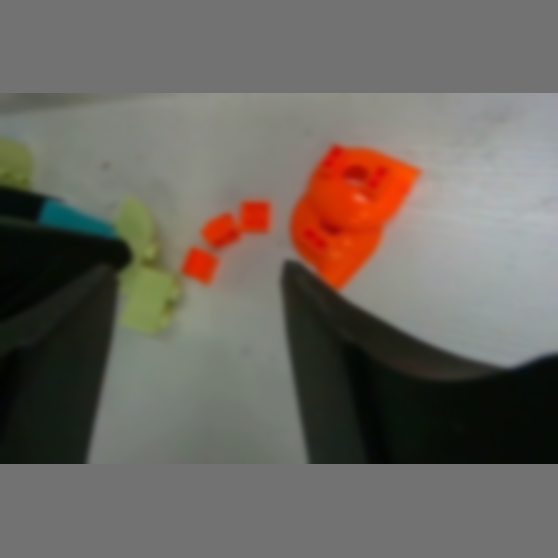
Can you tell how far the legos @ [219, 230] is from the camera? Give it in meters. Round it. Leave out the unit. 0.25
